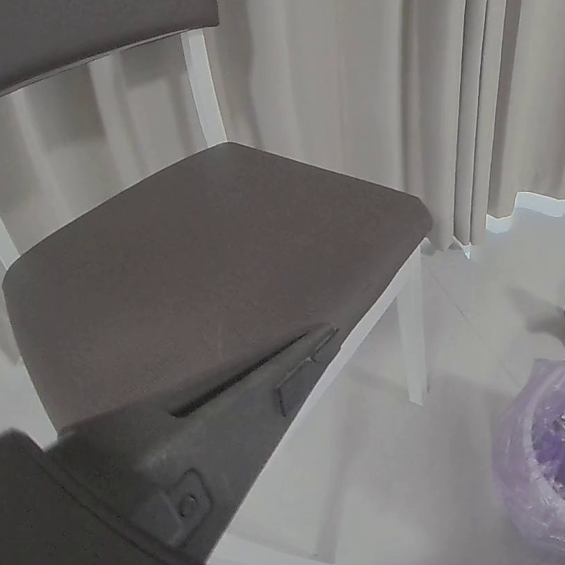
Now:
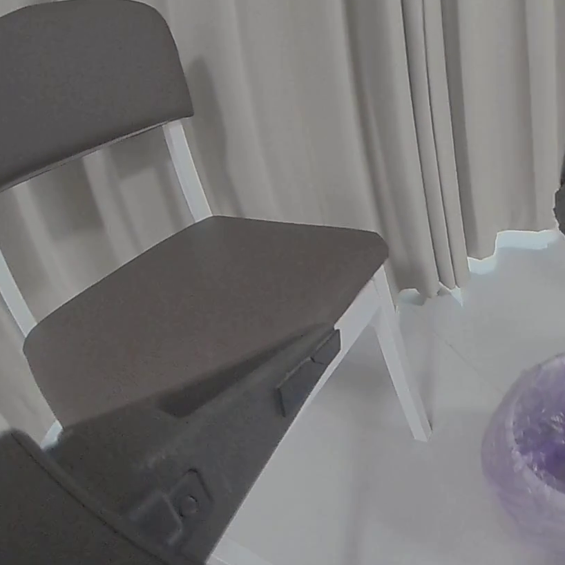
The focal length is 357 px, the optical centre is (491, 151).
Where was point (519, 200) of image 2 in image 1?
[547, 164]
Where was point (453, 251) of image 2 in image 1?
[474, 207]
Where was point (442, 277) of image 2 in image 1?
[457, 231]
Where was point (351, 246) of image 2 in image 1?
[386, 213]
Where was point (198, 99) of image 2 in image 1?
[225, 6]
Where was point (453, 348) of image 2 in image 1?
[459, 309]
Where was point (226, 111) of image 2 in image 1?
[254, 23]
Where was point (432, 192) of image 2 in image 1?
[466, 143]
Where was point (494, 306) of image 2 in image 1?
[505, 270]
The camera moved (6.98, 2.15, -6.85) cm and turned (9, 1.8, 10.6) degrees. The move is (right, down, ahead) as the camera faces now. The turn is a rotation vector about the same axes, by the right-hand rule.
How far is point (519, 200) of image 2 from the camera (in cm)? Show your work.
Same point in image 1: (547, 164)
Lens distortion: small
With the camera's turn undone = (547, 164) rotated by (-9, -1.8, -10.6) degrees = (543, 211)
Disparity in x = 543 − 519 = 24 px
Pixels from centre = 543 − 491 = 52 px
Depth = (focal length × move right − pixels from centre × move ahead) ÷ disparity = (357 × 6.98 − 52 × (-6.85)) ÷ 24 = (2491.86 − (-356.2)) ÷ 24 = 2848.06 ÷ 24 = 118.7 cm
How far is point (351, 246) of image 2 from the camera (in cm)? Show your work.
Same point in image 1: (386, 213)
Lens distortion: too large to triangulate
Estimated depth ≈ 40.1 cm
